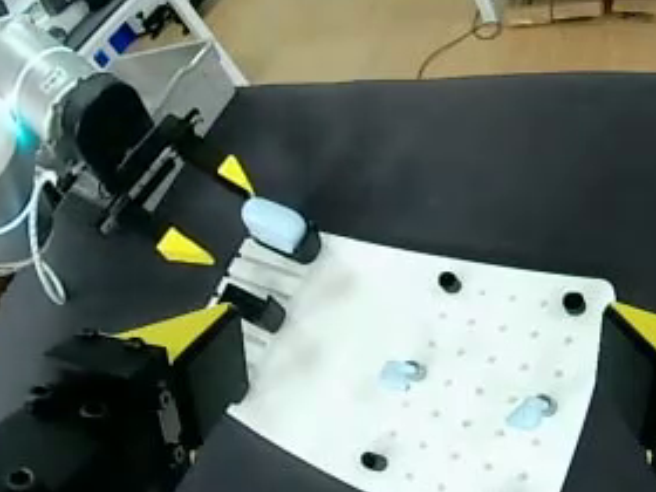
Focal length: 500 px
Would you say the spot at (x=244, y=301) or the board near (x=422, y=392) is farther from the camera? The spot at (x=244, y=301) is the farther one.
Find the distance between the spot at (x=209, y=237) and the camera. Roughly 48.0 cm from the viewpoint.
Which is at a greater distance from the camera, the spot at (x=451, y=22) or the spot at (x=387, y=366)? The spot at (x=451, y=22) is the farther one.
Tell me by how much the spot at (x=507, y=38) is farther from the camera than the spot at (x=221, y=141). Just about 95.7 cm.
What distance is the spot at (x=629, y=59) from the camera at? The depth is 119.2 cm.
